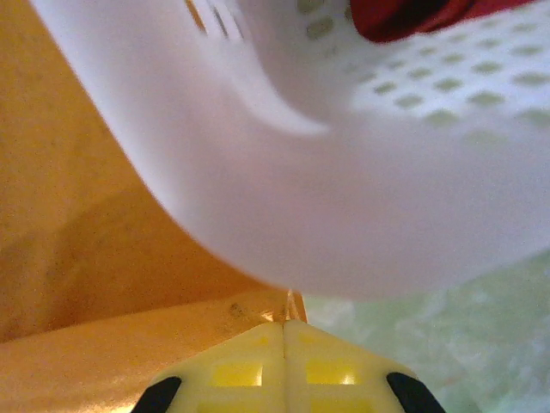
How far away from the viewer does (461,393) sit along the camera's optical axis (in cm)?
20.7

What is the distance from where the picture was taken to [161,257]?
0.528 ft

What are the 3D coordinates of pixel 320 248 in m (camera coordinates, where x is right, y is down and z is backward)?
(0.021, 0.020, -0.167)

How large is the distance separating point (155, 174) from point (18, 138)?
0.189ft

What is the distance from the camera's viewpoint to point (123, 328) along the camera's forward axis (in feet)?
0.534

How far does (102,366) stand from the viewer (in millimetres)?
156

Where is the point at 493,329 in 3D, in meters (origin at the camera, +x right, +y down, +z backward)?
(0.126, 0.072, -0.193)

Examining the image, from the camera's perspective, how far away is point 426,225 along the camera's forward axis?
167 mm

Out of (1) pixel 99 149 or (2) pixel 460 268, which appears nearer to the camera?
(1) pixel 99 149

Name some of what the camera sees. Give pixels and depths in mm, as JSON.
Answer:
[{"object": "white basket", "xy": [344, 189], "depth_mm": 158}]

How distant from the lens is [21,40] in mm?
128

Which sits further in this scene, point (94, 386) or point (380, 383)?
point (94, 386)

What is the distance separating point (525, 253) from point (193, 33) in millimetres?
195

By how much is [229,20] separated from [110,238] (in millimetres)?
110

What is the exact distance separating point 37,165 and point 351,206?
14.2 centimetres

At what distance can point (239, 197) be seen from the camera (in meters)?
0.155

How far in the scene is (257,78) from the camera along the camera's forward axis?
0.139m

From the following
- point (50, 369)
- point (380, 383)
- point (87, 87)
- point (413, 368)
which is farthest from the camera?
point (413, 368)
